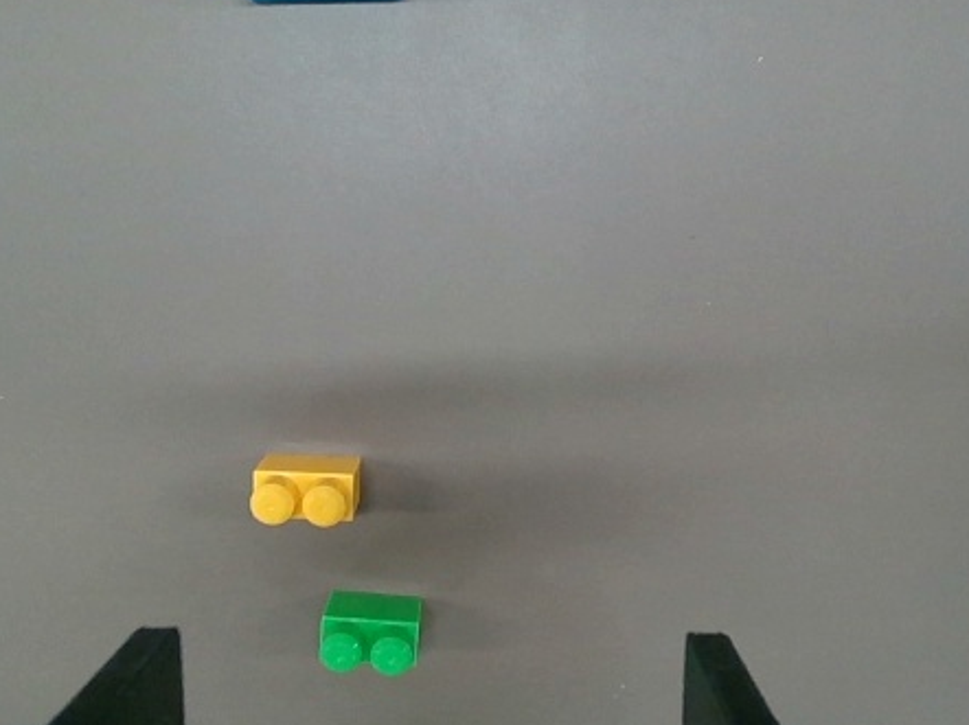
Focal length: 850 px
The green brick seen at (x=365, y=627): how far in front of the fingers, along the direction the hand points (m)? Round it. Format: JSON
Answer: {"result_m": 0.36}
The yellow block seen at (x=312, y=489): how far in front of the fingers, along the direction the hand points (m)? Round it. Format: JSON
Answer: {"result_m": 0.35}
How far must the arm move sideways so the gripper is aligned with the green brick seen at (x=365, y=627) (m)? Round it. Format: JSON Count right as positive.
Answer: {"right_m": -0.07}
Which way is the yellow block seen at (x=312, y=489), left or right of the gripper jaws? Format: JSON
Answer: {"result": "left"}
